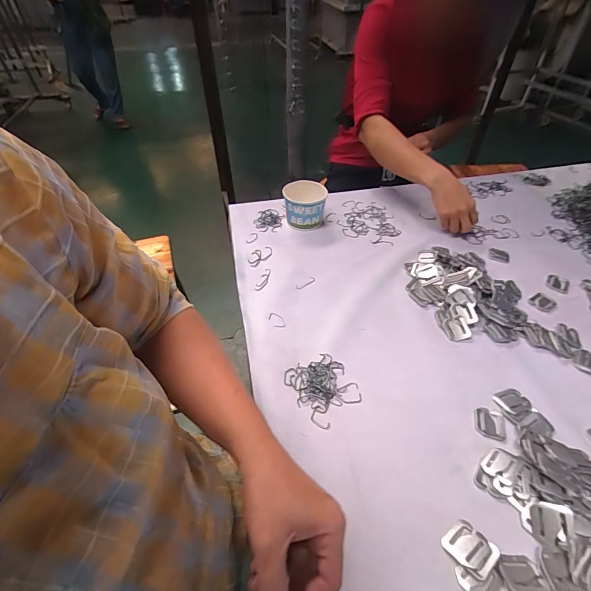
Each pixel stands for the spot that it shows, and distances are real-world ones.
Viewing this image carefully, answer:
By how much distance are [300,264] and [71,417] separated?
51.2 centimetres

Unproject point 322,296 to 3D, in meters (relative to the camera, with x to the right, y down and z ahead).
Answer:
(0.048, 0.001, 0.608)

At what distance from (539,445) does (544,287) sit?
0.329m

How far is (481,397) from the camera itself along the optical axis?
467 mm

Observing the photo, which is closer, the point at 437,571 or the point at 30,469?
the point at 30,469

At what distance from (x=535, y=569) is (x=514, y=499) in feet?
0.202

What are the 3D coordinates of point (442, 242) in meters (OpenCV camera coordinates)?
(0.305, -0.110, 0.700)

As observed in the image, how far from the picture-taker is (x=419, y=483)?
0.394 meters

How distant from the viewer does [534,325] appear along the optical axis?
53.7 centimetres

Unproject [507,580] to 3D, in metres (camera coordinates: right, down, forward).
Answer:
(0.203, 0.273, 0.323)

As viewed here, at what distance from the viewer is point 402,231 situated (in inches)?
29.09

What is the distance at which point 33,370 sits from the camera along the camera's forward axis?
0.579 feet

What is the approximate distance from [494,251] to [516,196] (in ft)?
0.806

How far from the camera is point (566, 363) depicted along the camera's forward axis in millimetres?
500

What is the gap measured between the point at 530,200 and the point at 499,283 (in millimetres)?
362

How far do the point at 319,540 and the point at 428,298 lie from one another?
439 mm

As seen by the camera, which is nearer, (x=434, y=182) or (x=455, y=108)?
(x=434, y=182)

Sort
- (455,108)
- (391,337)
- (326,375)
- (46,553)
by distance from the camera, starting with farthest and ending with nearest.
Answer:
(455,108), (391,337), (326,375), (46,553)

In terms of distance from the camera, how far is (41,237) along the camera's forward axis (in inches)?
7.53

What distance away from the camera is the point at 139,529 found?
0.200 m

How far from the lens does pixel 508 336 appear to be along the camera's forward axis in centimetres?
52.9

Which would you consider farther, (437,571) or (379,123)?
(379,123)

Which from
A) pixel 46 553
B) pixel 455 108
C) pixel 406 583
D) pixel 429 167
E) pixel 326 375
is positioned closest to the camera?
pixel 46 553
